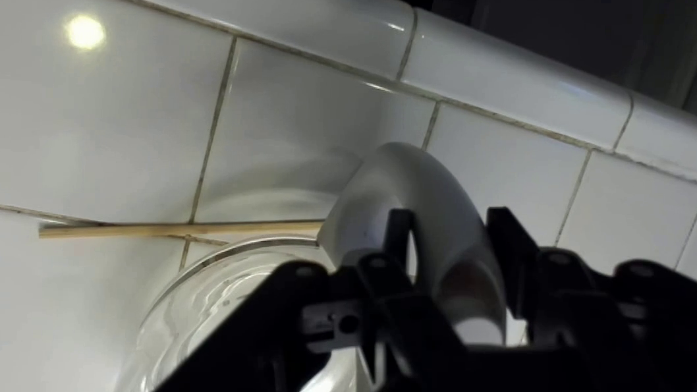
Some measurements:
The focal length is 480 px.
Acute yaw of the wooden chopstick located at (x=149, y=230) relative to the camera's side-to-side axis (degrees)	4°
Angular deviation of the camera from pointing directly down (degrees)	22°
